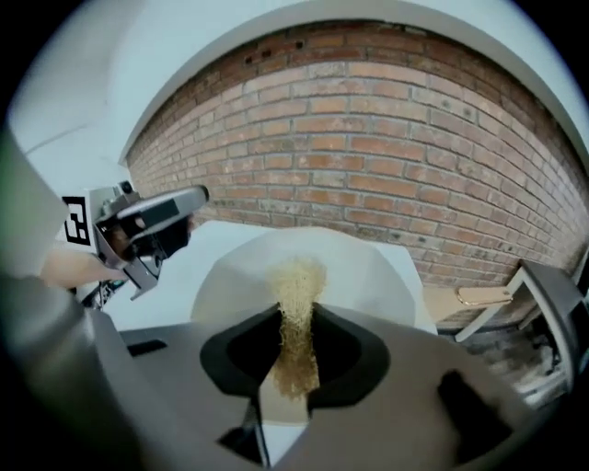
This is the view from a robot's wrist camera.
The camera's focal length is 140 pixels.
closer one (the spot at 183,194, the spot at 354,216): The spot at 183,194
the spot at 354,216 → the spot at 246,126 length: 536 mm
farther item, the spot at 185,220 vs the spot at 257,197: The spot at 257,197
the spot at 246,126 depth (from camera): 436 mm
the spot at 269,193 depth value: 558 mm
Euclidean distance the spot at 257,197 to the spot at 183,194: 483 mm
estimated depth of the spot at 190,308: 236 mm
